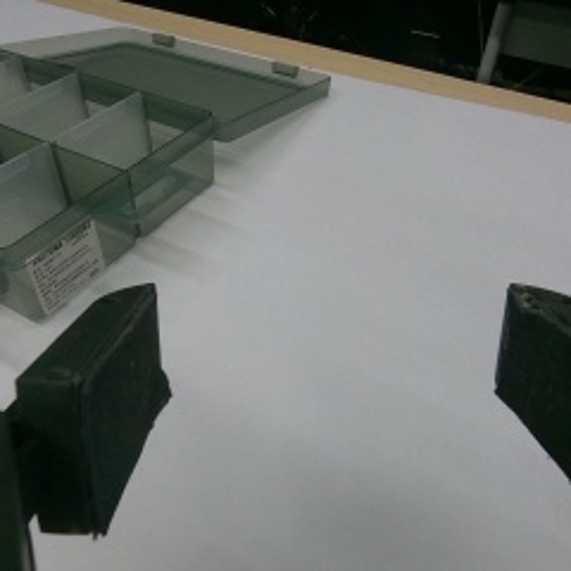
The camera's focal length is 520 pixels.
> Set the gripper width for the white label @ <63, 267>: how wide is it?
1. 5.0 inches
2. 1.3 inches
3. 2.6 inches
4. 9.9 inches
2
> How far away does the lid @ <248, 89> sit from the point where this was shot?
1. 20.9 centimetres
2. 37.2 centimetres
2
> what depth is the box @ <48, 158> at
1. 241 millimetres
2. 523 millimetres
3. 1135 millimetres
1
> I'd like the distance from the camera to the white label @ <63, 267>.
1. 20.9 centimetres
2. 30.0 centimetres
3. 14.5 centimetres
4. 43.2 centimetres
1
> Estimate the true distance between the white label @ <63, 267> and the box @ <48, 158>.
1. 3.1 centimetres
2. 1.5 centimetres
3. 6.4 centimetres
3
